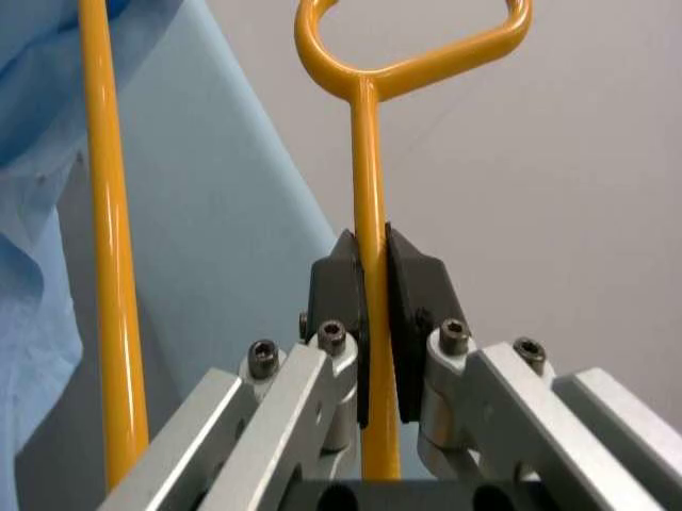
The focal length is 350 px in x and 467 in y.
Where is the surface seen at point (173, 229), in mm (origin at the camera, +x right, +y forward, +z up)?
(-341, 713, 45)

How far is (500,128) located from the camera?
2.411ft

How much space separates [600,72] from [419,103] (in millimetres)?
369

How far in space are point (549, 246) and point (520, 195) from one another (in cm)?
9.4

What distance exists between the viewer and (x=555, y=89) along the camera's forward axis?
2.370 feet

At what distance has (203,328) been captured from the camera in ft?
2.206

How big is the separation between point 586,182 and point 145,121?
0.938m

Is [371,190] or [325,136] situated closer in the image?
[371,190]

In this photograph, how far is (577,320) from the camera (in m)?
0.652

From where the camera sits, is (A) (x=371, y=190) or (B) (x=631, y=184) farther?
(B) (x=631, y=184)

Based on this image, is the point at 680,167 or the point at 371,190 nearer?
the point at 371,190

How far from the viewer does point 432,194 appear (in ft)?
2.414

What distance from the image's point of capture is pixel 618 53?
0.706m

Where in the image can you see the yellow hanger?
(368,161)

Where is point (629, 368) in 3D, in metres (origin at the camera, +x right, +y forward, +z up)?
(0.534, 0.626, -0.152)

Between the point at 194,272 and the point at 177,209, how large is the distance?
0.111 metres

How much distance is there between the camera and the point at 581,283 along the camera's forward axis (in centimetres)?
66.2

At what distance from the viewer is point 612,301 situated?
2.124ft
